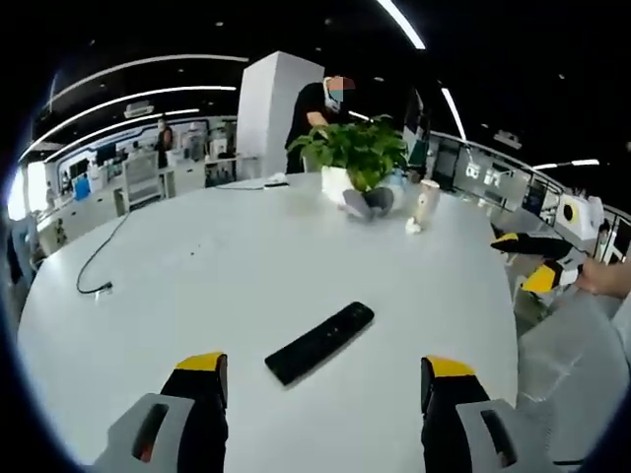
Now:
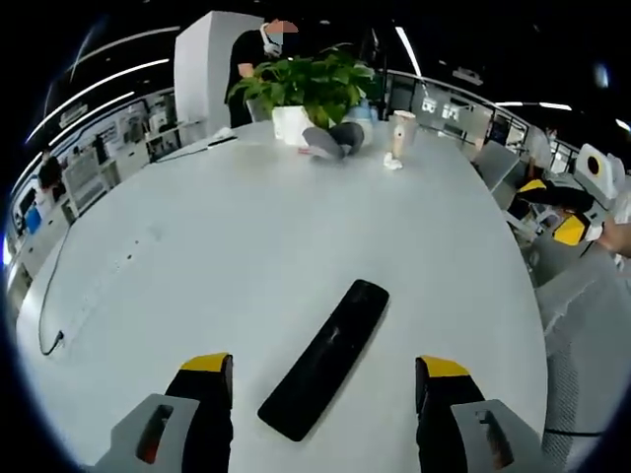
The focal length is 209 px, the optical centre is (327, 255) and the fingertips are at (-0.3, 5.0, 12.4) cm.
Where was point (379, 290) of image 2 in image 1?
[369, 310]
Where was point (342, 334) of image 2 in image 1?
[339, 331]
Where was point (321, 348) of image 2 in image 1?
[318, 336]
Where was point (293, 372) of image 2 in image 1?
[296, 344]
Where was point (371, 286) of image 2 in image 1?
[364, 307]
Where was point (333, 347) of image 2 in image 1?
[327, 337]
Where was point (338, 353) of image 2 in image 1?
[330, 341]
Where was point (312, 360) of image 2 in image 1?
[310, 341]
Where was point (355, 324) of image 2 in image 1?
[346, 327]
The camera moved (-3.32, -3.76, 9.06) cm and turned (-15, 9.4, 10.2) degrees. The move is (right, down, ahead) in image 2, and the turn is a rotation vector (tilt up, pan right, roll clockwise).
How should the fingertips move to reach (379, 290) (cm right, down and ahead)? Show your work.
In image 1: (369, 310)
Lens distortion: small
Without the rotation = (369, 310) rotated by (15, -9.4, -10.2) degrees = (337, 249)
Shift in x = 337 − 379 = -42 px
Pixels from centre = 337 − 327 = 10 px
Depth = (focal length × move right − pixels from centre × move ahead) ÷ shift = (209 × (-3.32) − 10 × 9.06) ÷ (-42) = (-693.88 − 90.6) ÷ (-42) = -784.48 ÷ (-42) = 18.7 cm
Right of the camera = (x − centre x) × depth ÷ focal length = (379 − 327) × 18.7 ÷ 209 = 4.7 cm
Down from the camera = (y − centre y) × depth ÷ focal length = (290 − 255) × 18.7 ÷ 209 = 3.1 cm
From the fingertips = (right, down, depth) − fingertips = (4.7, 3.1, 18.7) − (-0.3, 5.0, 12.4) = (5.0, -1.9, 6.3) cm
Would the fingertips close on that exact spot? no
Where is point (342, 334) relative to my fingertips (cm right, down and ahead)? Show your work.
In image 1: (339, 331)
Lens distortion: small
Without the rotation = (339, 331) rotated by (15, -9.4, -10.2) degrees = (313, 273)
Shift in y = 273 − 334 = -61 px
Pixels from centre = 273 − 255 = 18 px
Depth = (focal length × move down − pixels from centre × move ahead) ÷ shift = (209 × (-3.76) − 18 × 9.06) ÷ (-61) = (-785.84 − 163.08) ÷ (-61) = -948.92 ÷ (-61) = 15.6 cm
Right of the camera ≈ 1.2 cm
Down from the camera ≈ 6.3 cm
From the fingertips = (right, down, depth) − fingertips = (1.2, 6.3, 15.6) − (-0.3, 5.0, 12.4) = (1.5, 1.3, 3.2) cm
Would the fingertips close on that exact spot? no
